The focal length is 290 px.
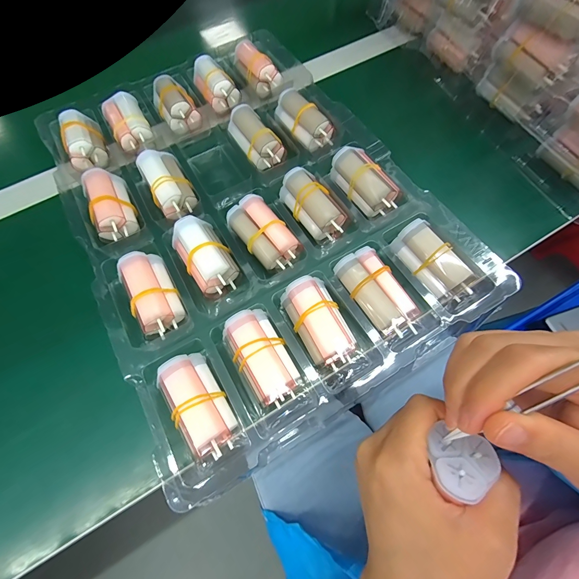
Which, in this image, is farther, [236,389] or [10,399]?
[10,399]

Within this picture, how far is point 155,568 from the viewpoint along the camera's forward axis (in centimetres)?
64.0

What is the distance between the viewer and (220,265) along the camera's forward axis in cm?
23.0

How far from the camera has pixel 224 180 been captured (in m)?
0.296

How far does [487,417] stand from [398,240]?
5.83 inches

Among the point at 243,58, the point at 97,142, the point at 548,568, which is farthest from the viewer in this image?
the point at 243,58

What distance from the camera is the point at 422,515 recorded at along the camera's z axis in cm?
13.8

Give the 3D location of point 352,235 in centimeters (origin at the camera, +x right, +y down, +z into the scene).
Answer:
(5.8, -5.0, 26.8)

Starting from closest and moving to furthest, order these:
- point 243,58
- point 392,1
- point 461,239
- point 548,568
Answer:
1. point 548,568
2. point 461,239
3. point 243,58
4. point 392,1

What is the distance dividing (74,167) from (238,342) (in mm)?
252

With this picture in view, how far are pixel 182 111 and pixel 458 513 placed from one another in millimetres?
384

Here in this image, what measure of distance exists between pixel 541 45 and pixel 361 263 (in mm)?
251

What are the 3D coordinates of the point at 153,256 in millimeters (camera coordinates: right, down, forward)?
(-113, -27, 241)

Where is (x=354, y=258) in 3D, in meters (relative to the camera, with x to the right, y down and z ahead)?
(0.050, -0.024, 0.223)

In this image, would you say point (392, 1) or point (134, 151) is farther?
point (392, 1)

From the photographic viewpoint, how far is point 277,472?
332 millimetres

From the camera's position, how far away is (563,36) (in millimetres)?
243

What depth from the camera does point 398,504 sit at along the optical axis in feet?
0.467

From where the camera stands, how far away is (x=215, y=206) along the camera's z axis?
282 millimetres

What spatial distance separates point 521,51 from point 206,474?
1.434 feet

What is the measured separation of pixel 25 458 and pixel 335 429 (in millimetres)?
981

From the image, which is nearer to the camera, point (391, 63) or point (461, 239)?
point (461, 239)

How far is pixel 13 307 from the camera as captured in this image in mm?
970
